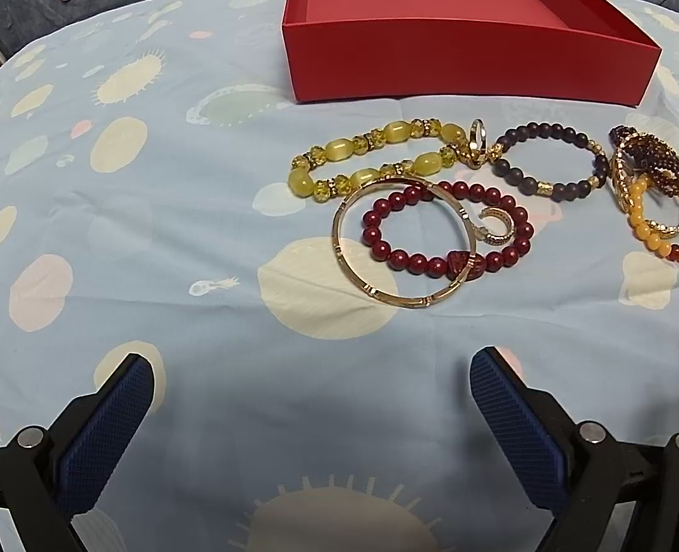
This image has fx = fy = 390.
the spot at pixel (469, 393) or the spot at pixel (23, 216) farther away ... the spot at pixel (23, 216)
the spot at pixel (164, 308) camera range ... 14.7cm
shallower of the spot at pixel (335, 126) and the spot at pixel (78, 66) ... the spot at pixel (335, 126)
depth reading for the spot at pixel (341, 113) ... 19.7cm
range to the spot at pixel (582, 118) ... 18.8cm
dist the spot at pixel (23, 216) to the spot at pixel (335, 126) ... 20.2cm
